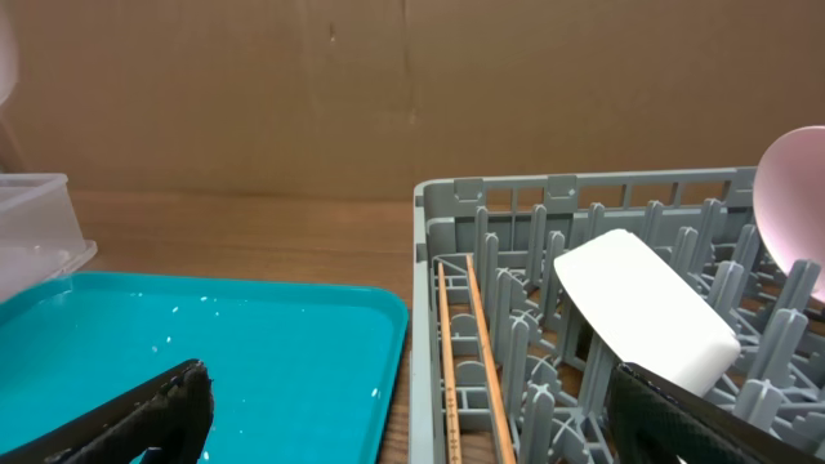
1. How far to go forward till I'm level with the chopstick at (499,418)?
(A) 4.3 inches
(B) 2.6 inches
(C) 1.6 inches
A
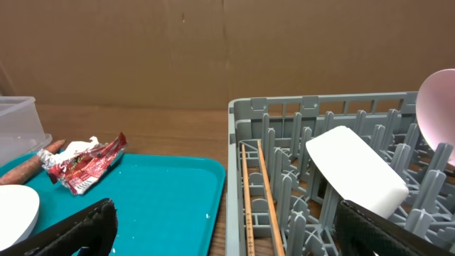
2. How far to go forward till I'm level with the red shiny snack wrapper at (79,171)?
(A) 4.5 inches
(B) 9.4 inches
B
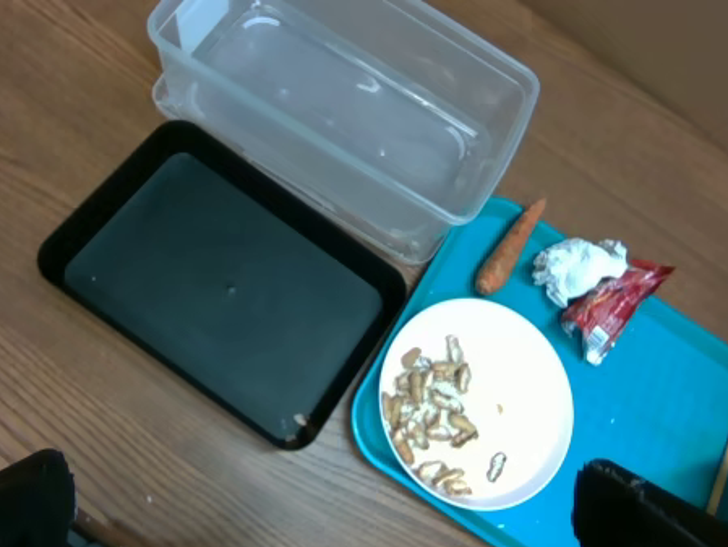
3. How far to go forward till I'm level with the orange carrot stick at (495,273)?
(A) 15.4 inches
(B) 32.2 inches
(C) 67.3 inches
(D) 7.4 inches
A
